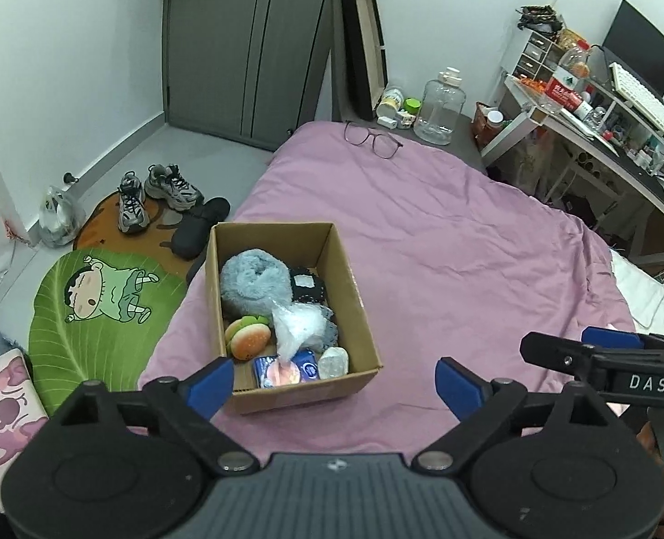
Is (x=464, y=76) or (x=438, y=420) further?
(x=464, y=76)

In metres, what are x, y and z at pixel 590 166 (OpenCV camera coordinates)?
(0.944, -0.387, 0.948)

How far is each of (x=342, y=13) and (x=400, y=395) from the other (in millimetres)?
881

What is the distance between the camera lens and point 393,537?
40mm

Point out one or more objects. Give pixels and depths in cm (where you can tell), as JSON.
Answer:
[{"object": "open cardboard box", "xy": [359, 305], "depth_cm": 37.5}, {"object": "blue tissue pack", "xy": [284, 370], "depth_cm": 37.4}, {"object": "green rug", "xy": [97, 308], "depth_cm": 84.0}, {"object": "clear plastic bag", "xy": [298, 325]}, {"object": "fluffy grey-blue plush", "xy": [254, 278], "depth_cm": 38.5}, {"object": "burger toy", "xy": [247, 336], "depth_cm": 35.9}]

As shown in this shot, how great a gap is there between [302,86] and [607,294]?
127.8 cm

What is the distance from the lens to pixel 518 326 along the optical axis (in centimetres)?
49.8

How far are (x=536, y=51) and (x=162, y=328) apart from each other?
55.19 inches

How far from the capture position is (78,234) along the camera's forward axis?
97.7cm

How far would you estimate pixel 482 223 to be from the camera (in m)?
0.66

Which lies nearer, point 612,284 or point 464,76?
point 612,284

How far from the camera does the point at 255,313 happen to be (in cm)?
37.5

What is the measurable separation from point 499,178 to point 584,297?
80.9 centimetres

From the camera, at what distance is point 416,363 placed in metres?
0.44

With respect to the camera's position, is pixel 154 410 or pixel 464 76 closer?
pixel 154 410

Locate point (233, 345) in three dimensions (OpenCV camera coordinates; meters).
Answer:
(-0.107, 0.082, 0.354)

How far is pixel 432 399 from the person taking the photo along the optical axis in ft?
1.33

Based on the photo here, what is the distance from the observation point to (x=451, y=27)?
919 mm
